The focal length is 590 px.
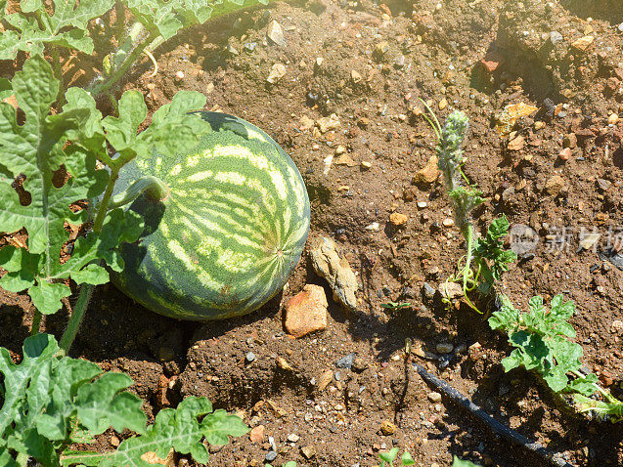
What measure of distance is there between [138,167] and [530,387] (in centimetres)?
211

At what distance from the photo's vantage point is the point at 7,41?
112 inches

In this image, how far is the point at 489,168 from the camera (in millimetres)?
3280

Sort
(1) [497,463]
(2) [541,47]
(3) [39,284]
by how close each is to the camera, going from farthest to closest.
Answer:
(2) [541,47] → (1) [497,463] → (3) [39,284]

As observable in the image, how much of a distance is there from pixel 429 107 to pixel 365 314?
125 cm

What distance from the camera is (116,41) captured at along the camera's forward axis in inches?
139

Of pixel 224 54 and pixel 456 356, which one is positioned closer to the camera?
pixel 456 356

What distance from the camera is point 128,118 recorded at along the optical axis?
222 centimetres

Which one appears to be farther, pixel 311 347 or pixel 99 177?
pixel 311 347

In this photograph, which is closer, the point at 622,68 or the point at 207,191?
the point at 207,191

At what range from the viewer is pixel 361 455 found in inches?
111

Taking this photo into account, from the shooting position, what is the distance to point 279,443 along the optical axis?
114 inches

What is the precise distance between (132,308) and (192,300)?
0.58 meters

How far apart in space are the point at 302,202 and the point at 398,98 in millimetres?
1002

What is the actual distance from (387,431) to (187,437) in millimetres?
1070

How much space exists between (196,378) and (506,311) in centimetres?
154

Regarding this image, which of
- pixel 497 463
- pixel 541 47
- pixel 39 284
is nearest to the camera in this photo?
pixel 39 284

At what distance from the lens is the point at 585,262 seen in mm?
2938

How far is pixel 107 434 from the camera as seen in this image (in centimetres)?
297

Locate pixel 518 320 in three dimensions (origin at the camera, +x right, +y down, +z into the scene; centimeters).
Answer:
(92, 39, 258)

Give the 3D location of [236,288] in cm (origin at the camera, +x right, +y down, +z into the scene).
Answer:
(-35, 26, 274)

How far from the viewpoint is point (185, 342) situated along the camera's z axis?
10.6 ft

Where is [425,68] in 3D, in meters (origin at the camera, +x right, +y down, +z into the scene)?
(0.69, -0.99, 3.52)
